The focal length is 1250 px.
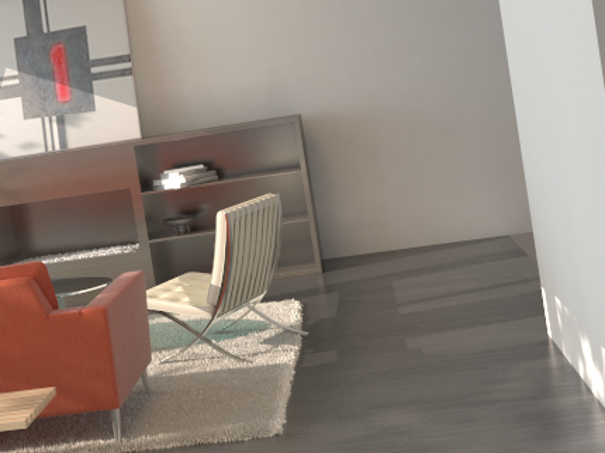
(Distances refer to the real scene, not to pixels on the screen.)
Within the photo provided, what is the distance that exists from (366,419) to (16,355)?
149 cm

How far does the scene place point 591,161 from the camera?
4.50m

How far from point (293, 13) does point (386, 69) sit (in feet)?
2.76

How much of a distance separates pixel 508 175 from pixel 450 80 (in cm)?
85

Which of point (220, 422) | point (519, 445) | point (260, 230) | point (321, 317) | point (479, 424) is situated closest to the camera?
point (519, 445)

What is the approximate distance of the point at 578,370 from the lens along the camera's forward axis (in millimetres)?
5616

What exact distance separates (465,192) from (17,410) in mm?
5706

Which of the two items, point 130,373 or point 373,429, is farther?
point 130,373

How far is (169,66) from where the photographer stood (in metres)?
9.81

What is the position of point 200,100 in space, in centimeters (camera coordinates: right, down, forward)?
(-80, -100, 984)

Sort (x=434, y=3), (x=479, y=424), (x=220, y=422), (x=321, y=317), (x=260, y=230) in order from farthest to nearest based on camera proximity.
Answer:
(x=434, y=3) > (x=321, y=317) > (x=260, y=230) > (x=220, y=422) > (x=479, y=424)

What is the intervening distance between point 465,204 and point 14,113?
3.57 metres

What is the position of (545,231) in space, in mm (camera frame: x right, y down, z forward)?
(1107, 16, 5953)

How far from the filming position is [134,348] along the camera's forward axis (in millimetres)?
5711

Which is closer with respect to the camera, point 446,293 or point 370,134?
point 446,293

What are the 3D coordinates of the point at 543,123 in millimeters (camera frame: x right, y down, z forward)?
(1017, -444, 5454)

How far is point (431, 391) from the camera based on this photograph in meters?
5.65

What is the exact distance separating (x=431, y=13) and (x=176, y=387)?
4.57m

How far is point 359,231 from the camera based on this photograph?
391 inches

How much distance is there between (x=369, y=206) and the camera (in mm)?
9899

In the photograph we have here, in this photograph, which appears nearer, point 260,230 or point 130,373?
point 130,373

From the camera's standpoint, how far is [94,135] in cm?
954

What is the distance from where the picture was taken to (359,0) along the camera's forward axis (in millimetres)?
9700
